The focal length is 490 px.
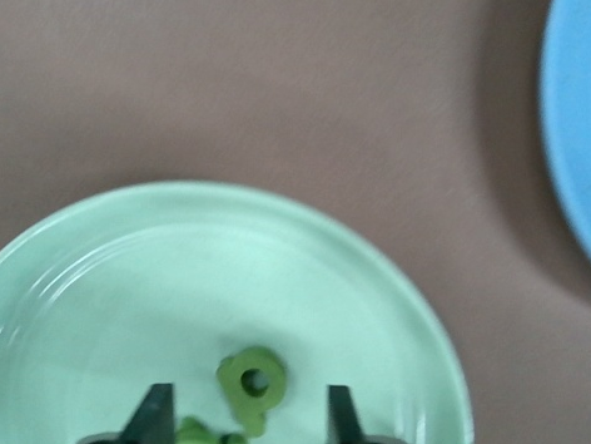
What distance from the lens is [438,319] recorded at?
0.624 feet

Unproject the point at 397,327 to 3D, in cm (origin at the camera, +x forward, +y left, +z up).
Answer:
(18.0, -3.8, -3.9)

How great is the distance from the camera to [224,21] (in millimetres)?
175

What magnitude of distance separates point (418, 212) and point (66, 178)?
0.441 ft

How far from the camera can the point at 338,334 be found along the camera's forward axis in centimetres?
18.5

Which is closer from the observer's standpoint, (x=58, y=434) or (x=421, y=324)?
(x=421, y=324)

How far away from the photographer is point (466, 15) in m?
0.17

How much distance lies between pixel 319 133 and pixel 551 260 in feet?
0.33

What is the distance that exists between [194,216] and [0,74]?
91mm

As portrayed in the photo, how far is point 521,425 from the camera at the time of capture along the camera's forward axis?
0.643 ft

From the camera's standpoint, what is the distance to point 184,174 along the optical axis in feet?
0.60

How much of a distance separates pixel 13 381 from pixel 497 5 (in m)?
0.23

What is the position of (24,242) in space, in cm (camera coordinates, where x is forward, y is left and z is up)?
(15.8, 9.0, -0.7)

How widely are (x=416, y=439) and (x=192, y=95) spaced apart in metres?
0.16

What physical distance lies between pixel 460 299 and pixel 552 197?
0.166 feet

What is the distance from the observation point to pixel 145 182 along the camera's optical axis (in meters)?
0.18

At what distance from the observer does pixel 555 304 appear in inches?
7.45

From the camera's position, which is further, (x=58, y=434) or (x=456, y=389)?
(x=58, y=434)

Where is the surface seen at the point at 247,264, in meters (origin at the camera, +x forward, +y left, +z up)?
(0.181, 0.018, -0.016)

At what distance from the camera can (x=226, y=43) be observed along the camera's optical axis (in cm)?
17.6
